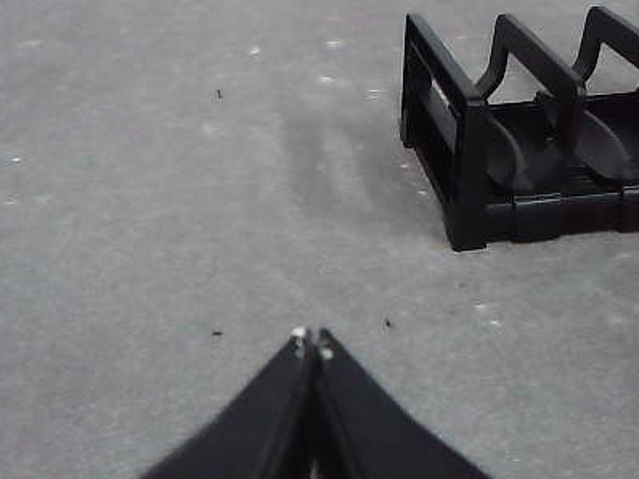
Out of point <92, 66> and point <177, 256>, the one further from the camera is point <92, 66>.
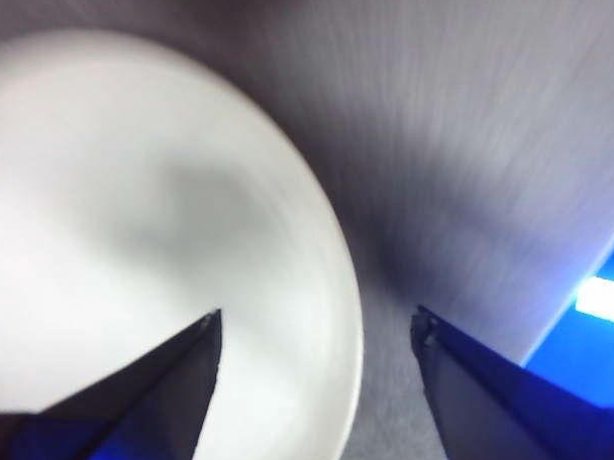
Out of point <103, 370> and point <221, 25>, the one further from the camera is point <103, 370>.
